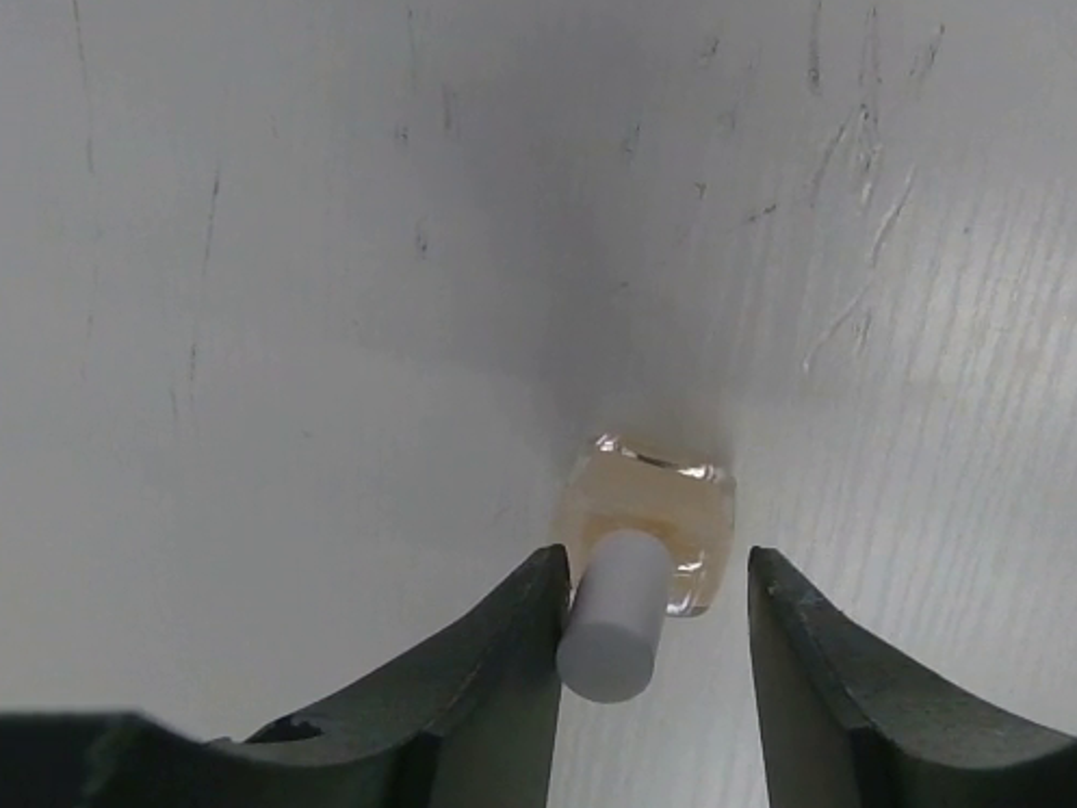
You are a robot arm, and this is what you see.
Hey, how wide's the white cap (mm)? 14
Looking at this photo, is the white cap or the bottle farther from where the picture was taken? bottle
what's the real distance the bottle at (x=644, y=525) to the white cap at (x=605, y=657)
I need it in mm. 36
